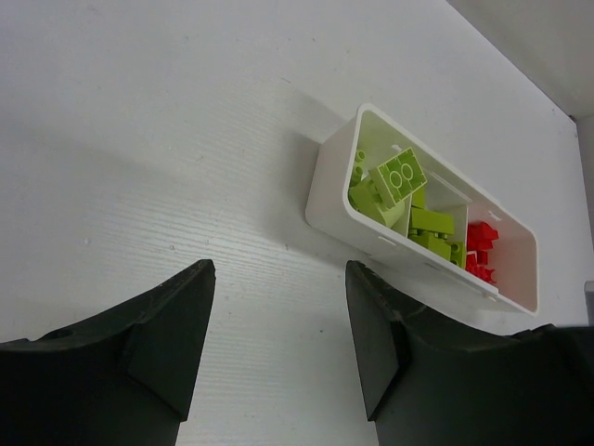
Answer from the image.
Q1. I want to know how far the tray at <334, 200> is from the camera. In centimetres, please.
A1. 25.6 cm

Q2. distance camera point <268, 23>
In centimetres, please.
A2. 32.0 cm

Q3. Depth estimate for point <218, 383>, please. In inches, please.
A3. 9.4 in

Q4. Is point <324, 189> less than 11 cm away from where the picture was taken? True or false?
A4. False

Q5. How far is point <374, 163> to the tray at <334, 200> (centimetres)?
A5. 10.2 cm

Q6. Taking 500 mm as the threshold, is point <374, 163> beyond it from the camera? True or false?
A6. False

